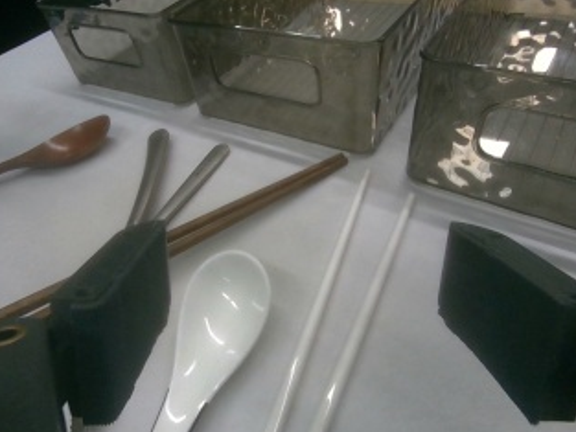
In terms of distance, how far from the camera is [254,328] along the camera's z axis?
17.4 cm

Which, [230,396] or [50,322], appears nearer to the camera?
[50,322]

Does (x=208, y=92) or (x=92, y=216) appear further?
(x=208, y=92)

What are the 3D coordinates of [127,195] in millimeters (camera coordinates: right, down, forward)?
(-109, -14, 266)

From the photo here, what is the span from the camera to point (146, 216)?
0.806ft

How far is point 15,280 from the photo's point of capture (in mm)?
225

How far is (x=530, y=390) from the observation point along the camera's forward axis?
7.5 centimetres

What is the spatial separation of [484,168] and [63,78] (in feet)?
1.33

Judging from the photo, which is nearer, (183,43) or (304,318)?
(304,318)

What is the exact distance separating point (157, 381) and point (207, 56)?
0.21 metres

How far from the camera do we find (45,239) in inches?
9.64

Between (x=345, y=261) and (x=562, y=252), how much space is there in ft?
0.34

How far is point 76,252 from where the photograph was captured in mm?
235

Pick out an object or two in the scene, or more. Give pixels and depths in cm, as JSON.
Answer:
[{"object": "white ceramic spoon", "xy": [214, 315], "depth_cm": 18.1}]

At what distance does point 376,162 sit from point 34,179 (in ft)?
0.82

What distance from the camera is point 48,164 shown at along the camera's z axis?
0.30 m

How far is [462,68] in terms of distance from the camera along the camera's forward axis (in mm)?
182

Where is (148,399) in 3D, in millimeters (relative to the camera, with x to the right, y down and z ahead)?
(-61, 80, 170)
